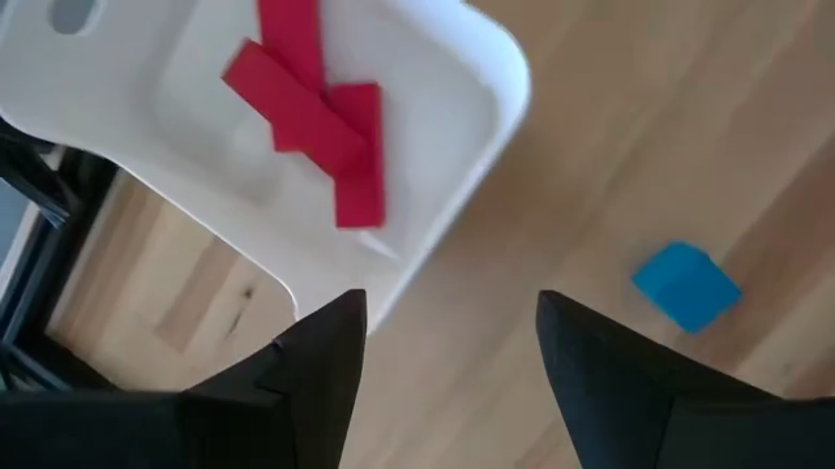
The left/right displacement of the blue block seen at (x=680, y=279) relative to the tool tip is 11 centimetres to the right.
Compared with the jaws, the red block seen at (x=294, y=110) is off to the left.
The red block seen at (x=294, y=110) sits 21 centimetres from the camera.
Depth-wise, along the approach, the blue block seen at (x=680, y=279) lies in front of the fingers by 8 centimetres.
The gripper's vertical error to the red block seen at (x=294, y=110), expressed in its own frame, is 4 centimetres up.
